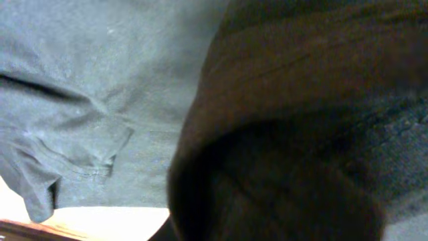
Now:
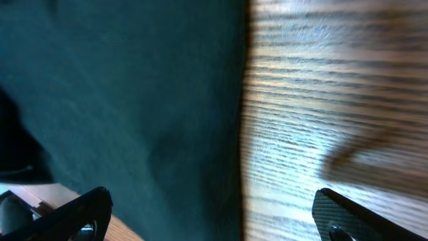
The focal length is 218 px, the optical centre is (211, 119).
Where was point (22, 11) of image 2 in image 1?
out of view
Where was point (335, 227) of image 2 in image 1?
on the gripper
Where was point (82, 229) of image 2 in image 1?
on the gripper
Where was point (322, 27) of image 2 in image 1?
out of view
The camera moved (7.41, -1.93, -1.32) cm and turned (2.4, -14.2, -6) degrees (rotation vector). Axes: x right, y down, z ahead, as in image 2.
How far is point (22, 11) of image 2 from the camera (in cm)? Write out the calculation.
Same point in image 1: out of view, so can't triangulate
Estimated depth ~ 16.6 cm
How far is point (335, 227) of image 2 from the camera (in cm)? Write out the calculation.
Same point in image 1: it moves with the camera, so can't triangulate
Estimated depth ~ 8.1 cm
